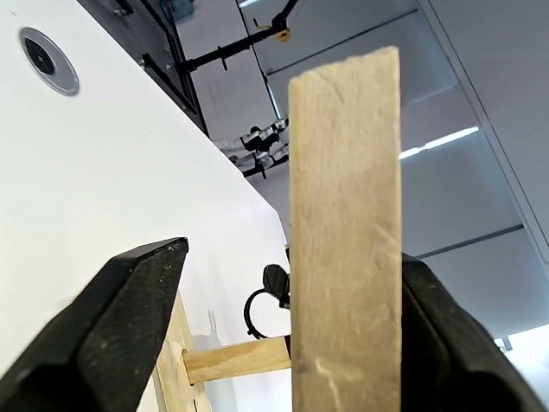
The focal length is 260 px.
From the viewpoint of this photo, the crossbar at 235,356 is 9.4 inches away.
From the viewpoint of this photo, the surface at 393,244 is 2.2 inches away.
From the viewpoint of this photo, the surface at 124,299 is 2.4 inches away.
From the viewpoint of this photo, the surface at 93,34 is 12.2 inches away.
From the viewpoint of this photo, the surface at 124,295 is 2.4 inches away.
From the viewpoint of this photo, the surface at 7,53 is 7.5 inches away.
